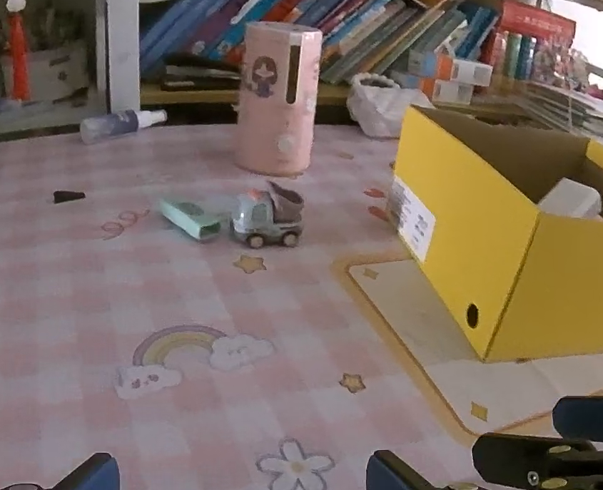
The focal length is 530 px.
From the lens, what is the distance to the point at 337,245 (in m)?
0.469

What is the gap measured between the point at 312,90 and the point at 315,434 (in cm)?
39.1

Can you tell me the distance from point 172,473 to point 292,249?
0.242 m

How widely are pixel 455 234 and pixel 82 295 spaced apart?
282mm

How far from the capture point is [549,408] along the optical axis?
324mm

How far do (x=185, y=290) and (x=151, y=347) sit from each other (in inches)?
2.67

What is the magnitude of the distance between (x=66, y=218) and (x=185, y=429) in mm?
273

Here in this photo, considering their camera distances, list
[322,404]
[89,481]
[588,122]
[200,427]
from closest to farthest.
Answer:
[89,481] < [200,427] < [322,404] < [588,122]

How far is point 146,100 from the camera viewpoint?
0.707 meters

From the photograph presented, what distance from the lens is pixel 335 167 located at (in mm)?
635

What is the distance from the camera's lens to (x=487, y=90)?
94.4 centimetres

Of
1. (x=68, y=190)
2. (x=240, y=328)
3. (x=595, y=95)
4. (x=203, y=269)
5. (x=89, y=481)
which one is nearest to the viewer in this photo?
(x=89, y=481)

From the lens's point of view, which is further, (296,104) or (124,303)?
(296,104)

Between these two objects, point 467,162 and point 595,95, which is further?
point 595,95

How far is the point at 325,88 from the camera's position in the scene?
2.751 feet

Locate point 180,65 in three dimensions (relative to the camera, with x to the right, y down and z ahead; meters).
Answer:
(-0.169, -0.265, 0.735)

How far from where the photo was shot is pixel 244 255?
1.426ft

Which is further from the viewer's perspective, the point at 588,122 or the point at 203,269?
the point at 588,122

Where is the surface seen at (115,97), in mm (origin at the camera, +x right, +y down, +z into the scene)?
(-241, -205, 667)

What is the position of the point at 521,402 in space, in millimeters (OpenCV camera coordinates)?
(150, 100, 326)

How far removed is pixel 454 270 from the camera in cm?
39.9

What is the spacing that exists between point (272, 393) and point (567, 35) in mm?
1043

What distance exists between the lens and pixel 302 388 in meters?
0.312
